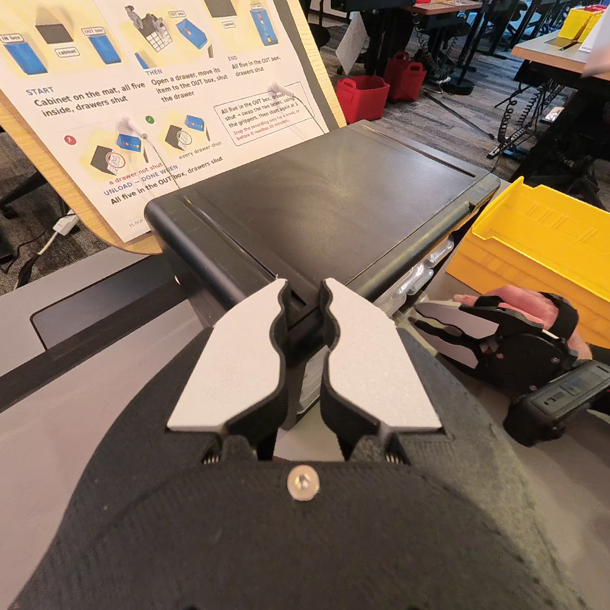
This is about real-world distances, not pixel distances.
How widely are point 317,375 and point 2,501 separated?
1.095 feet

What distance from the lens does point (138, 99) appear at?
0.719ft

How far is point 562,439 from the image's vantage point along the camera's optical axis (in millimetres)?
311

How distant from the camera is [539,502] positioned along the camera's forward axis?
274mm

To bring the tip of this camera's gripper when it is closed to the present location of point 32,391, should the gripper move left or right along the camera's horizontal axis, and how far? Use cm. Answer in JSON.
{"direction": "left", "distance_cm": 32.5}

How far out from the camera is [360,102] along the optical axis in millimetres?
2283

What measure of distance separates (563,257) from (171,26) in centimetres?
66.4

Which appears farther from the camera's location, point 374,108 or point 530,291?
point 374,108

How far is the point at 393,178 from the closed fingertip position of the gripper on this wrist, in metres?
0.136

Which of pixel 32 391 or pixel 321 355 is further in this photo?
pixel 32 391

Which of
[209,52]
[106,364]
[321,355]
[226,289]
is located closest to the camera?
[226,289]

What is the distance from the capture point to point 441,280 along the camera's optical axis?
447 millimetres

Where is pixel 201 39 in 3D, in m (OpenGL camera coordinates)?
(-0.100, 0.256, -0.247)

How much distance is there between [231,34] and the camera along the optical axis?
0.264 metres

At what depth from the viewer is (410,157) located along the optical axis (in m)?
0.231

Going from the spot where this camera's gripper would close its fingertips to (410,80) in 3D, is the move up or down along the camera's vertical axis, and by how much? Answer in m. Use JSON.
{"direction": "up", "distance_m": 2.379}

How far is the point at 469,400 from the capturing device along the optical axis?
0.224ft

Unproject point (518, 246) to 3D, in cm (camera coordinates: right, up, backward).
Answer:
(42.5, 11.6, -50.8)

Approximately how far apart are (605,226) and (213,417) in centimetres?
64.6

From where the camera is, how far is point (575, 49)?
126.3 centimetres

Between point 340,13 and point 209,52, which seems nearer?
point 209,52

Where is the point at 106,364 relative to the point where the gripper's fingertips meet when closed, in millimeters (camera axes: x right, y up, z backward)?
(-255, -87, -186)

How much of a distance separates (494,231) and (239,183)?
1.814 feet

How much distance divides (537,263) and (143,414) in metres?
0.445

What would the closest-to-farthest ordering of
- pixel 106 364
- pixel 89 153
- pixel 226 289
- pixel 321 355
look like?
pixel 226 289 < pixel 321 355 < pixel 89 153 < pixel 106 364

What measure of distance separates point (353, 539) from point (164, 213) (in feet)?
0.633

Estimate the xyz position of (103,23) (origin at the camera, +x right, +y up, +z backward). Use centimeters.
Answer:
(-16.1, 22.5, -20.5)
